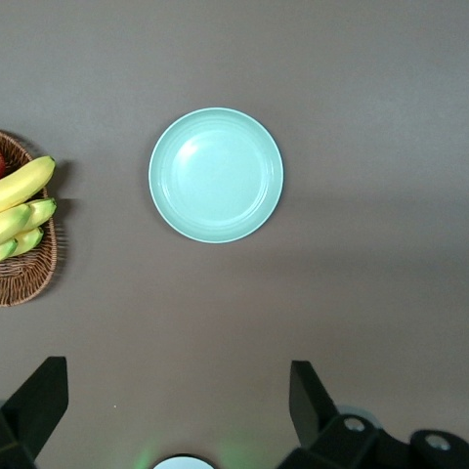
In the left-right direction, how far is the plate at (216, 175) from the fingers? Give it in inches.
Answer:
right: 1.2 in
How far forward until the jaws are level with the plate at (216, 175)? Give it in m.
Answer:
0.424 m
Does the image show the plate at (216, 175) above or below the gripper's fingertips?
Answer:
above
